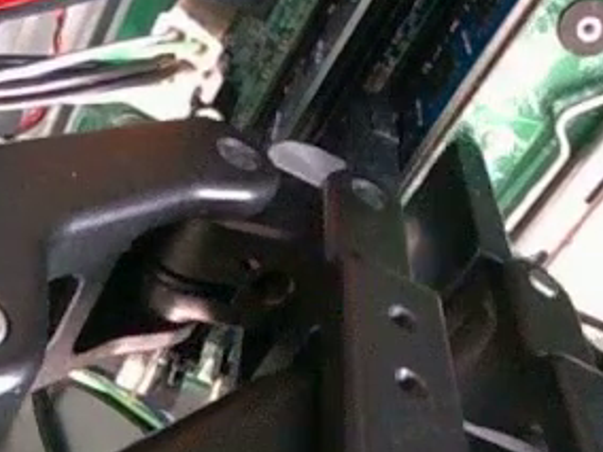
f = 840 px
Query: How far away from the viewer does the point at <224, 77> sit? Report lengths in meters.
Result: 0.166 m
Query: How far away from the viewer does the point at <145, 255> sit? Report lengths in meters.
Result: 0.109 m
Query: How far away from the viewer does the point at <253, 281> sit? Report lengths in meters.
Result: 0.114 m
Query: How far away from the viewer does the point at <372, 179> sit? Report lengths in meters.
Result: 0.127 m
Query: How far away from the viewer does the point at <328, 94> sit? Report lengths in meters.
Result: 0.159 m
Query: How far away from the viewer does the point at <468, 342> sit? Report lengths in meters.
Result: 0.121 m
